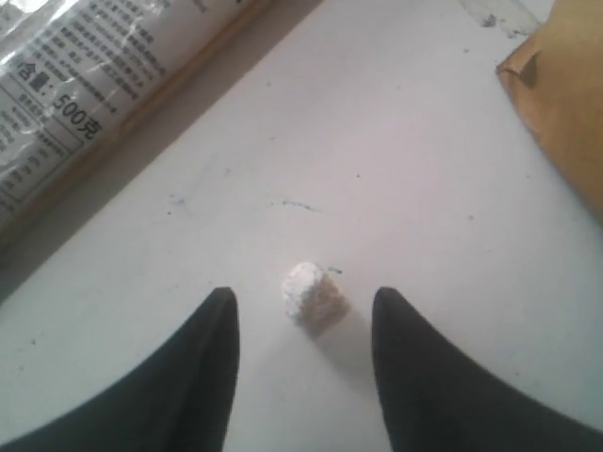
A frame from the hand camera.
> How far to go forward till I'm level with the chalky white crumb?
2.2 cm
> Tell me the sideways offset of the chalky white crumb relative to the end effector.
0.3 cm to the right
